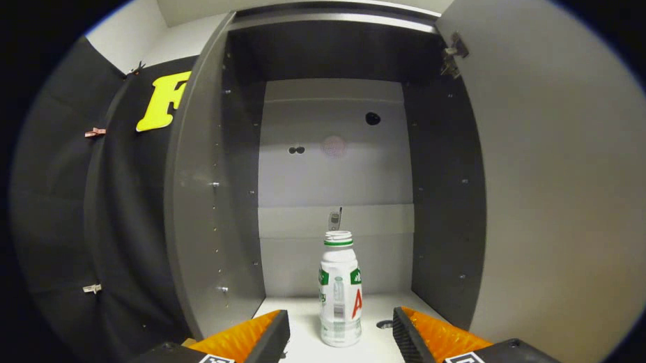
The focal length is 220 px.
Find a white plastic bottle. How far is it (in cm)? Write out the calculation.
Position in the image: (340, 289)
Opposite edges: (319, 287), (362, 287)
Span in the image = 362 - 319 = 43 px
True span ≈ 5.9 cm
Depth = focal length · true span / span in the image = 220 · 5.9 / 43 = 30.2 cm
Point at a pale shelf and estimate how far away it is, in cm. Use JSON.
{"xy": [341, 357], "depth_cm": 25.7}
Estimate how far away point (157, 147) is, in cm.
59.0
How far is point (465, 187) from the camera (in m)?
0.297
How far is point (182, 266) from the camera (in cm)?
18.4
